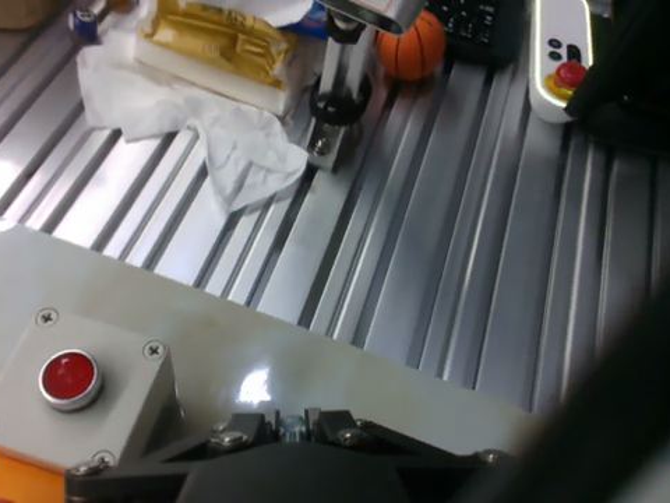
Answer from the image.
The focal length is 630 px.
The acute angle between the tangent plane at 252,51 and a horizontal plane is 66°.
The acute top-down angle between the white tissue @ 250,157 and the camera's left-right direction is 33°.
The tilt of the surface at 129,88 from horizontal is 12°.
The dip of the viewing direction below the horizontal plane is 56°.
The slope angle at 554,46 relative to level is 0°.
